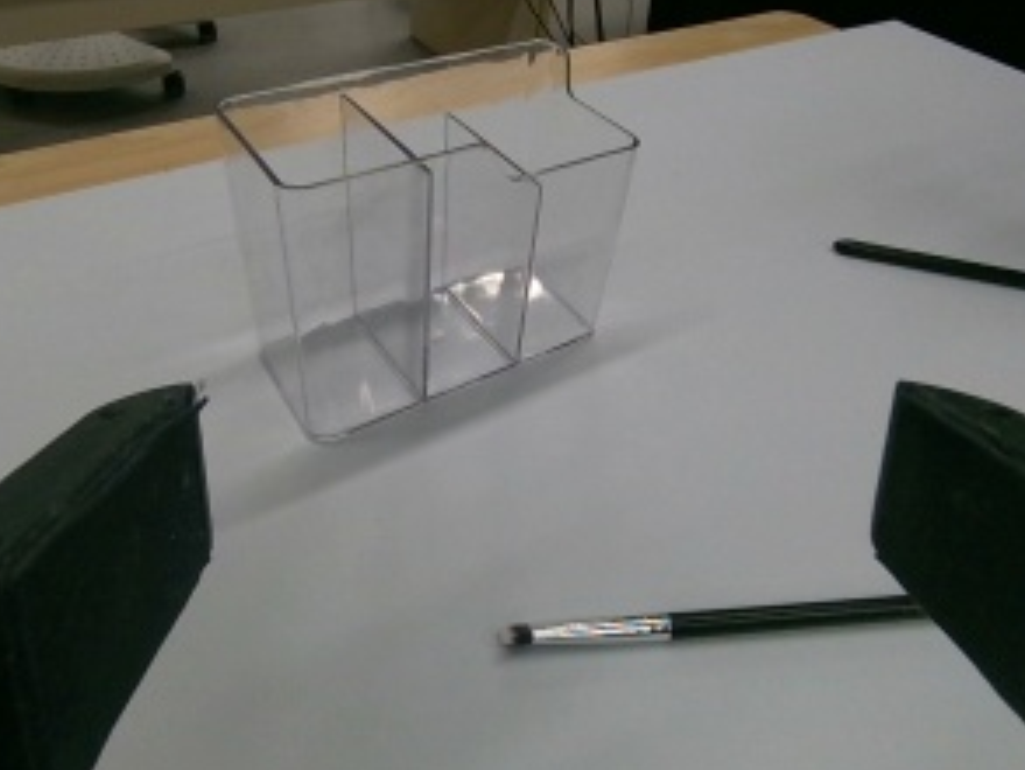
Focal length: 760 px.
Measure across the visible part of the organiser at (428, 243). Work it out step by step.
Actual span ≈ 11.3 cm
Edges: (412, 63), (476, 379)
Span in pixels = √((476 − 412)² + (379 − 63)²) = 322 px
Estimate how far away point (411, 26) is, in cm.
216.3
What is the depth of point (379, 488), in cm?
25.2
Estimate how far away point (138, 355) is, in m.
0.292
